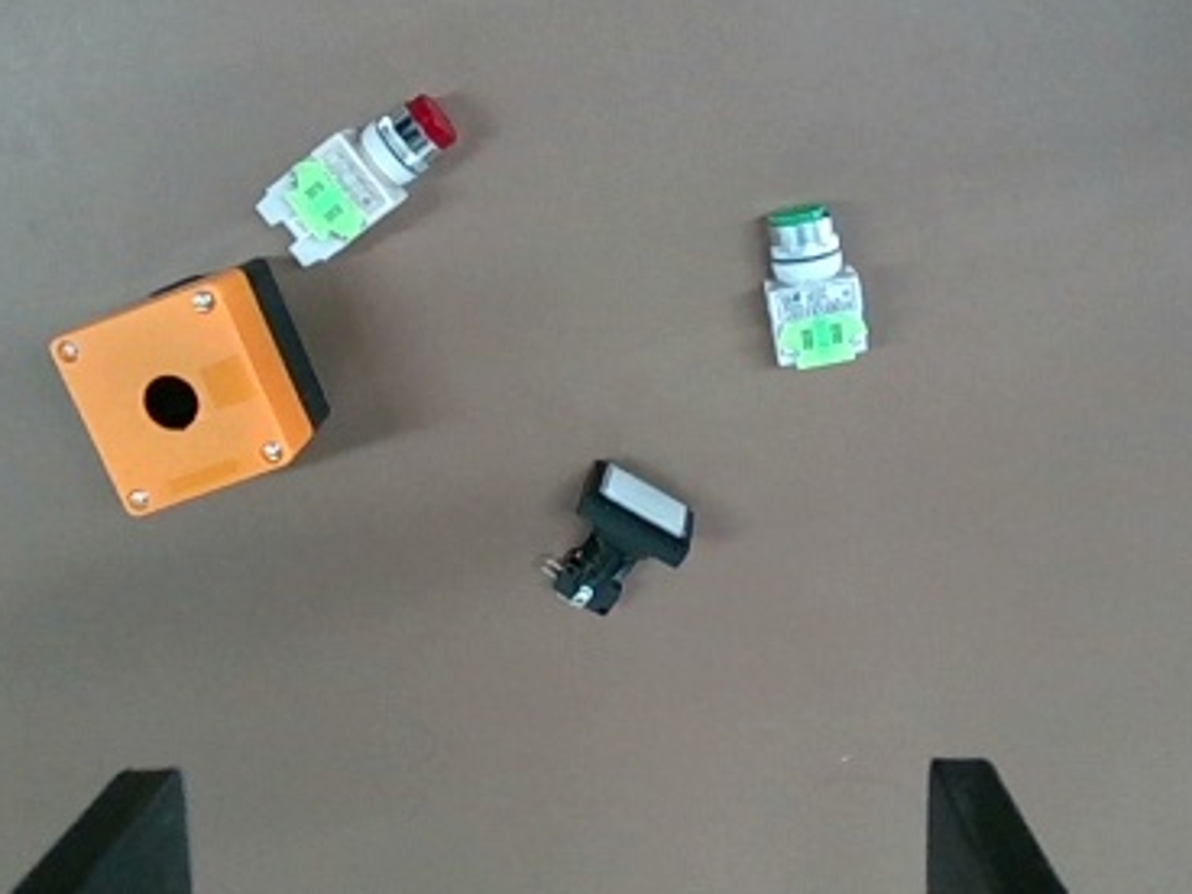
Input: Estimate the distance between the camera and the orange box.
1) 80.6 centimeters
2) 131.9 centimeters
3) 49.3 centimeters
Output: 3
Input: Can I get the width of the orange box?
1) 8.9 centimeters
2) 4.3 centimeters
Output: 1
